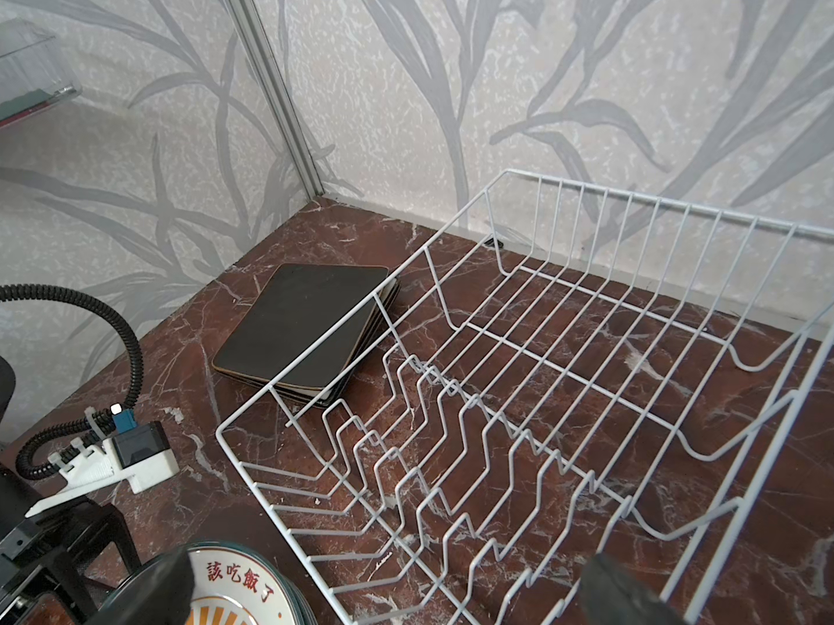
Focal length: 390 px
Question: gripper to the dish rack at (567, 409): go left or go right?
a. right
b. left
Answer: a.

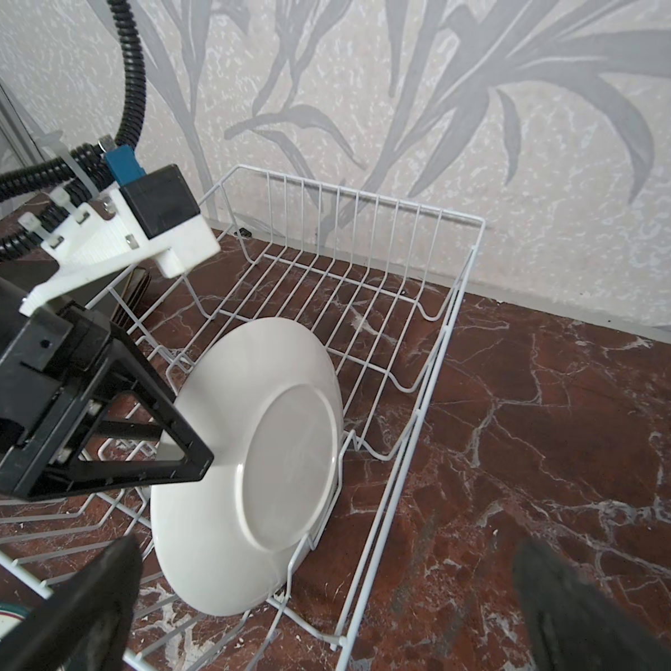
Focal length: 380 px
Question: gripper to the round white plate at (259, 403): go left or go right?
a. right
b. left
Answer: b.

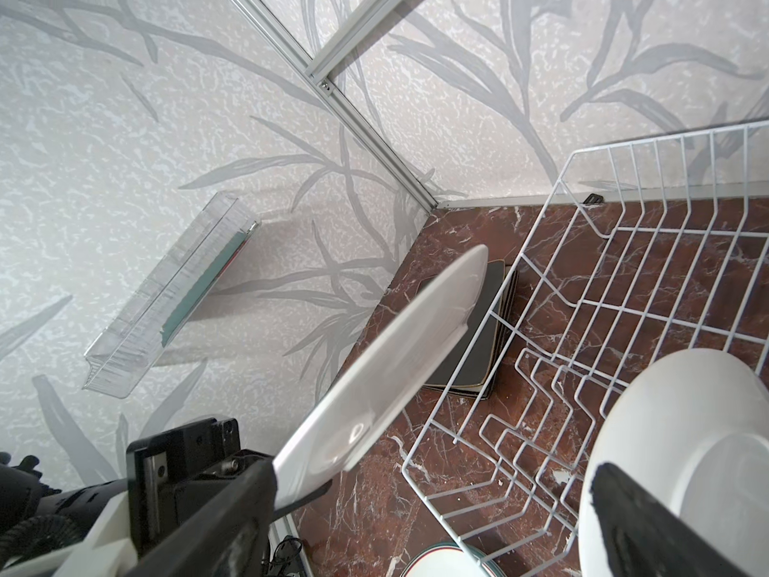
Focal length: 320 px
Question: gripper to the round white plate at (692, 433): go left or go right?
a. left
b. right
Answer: b.

